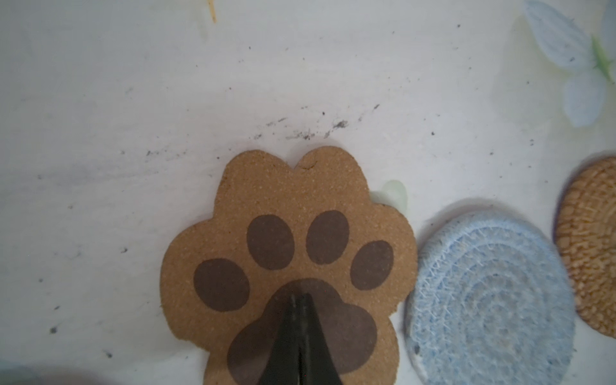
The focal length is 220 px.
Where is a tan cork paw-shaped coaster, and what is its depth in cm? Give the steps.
Pixel: (286, 263)
Edge pixels: (162, 265), (416, 265)
Apparent size = 416 − 162 = 254 px
Physical size ≈ 11.9 cm
Distance from the camera = focal length × physical size ÷ apparent size = 220 × 11.9 ÷ 254 = 10.3 cm
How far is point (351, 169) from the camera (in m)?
0.104
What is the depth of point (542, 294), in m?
0.123
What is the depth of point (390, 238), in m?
0.106
